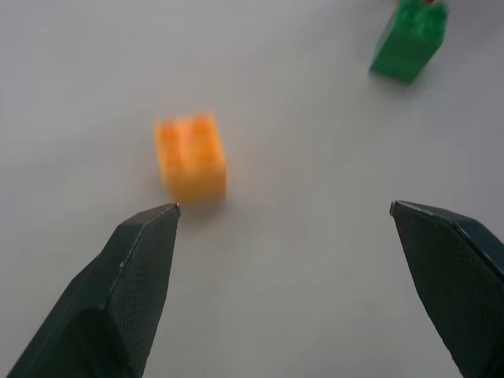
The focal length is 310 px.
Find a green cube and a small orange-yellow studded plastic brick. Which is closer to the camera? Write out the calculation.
Green cube: pixel (412, 37), depth: about 19.9 cm
Small orange-yellow studded plastic brick: pixel (191, 161), depth: about 14.9 cm
Depths: 14.9 < 19.9
Closer: small orange-yellow studded plastic brick
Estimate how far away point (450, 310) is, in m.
0.073
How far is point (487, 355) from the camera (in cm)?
6.2
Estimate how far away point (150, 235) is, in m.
0.075
